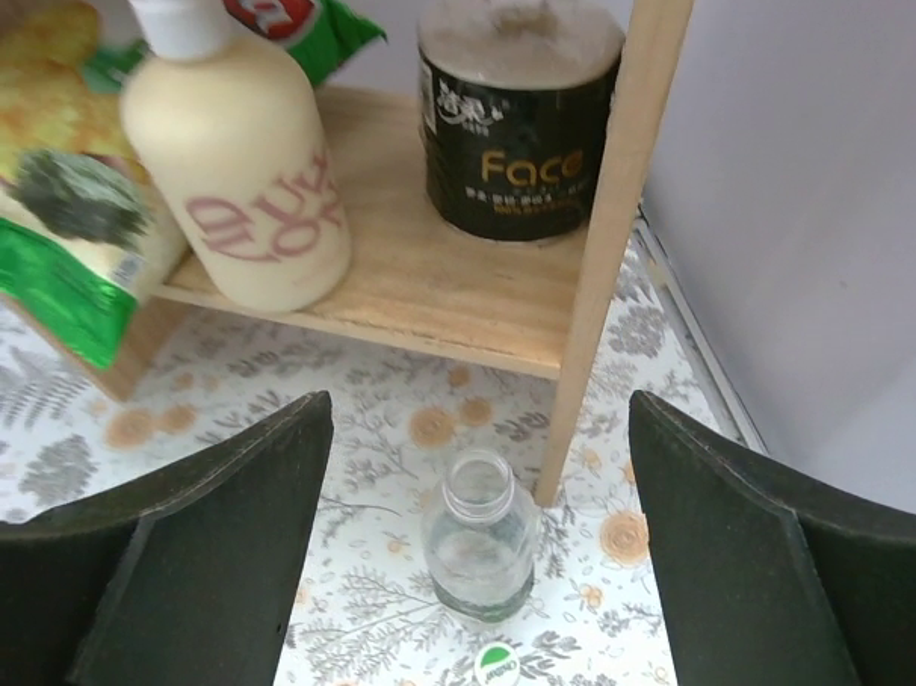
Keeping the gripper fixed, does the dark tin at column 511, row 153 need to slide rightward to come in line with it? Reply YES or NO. NO
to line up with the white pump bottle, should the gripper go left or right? left
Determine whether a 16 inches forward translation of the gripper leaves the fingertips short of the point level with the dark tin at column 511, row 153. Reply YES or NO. NO
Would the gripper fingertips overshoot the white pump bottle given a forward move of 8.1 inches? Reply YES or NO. YES
